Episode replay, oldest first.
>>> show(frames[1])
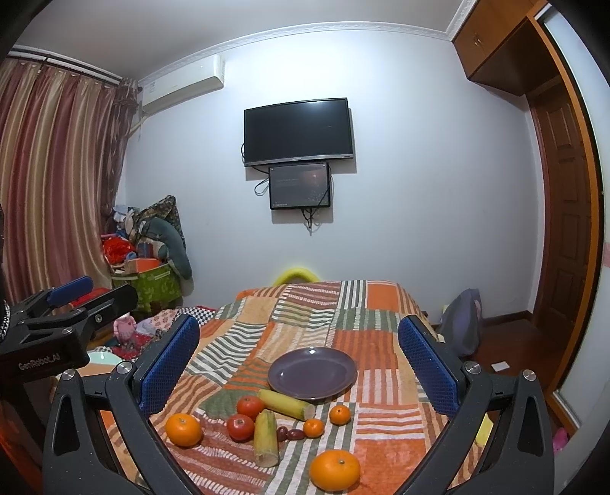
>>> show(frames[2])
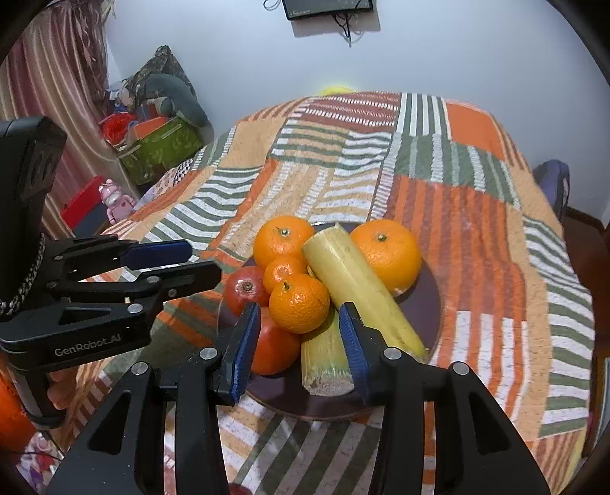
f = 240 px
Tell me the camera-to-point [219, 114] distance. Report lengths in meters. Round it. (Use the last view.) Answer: 1.3 meters
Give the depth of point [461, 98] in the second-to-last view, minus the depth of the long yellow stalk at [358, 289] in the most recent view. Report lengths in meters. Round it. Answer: 1.0 meters
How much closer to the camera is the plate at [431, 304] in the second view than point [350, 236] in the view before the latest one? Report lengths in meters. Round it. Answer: 1.4 meters
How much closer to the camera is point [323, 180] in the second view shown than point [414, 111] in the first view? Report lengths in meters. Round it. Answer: 0.9 meters
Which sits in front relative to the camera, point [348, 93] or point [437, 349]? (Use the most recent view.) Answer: point [437, 349]
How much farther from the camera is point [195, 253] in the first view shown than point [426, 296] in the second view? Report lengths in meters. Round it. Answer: 1.6 meters
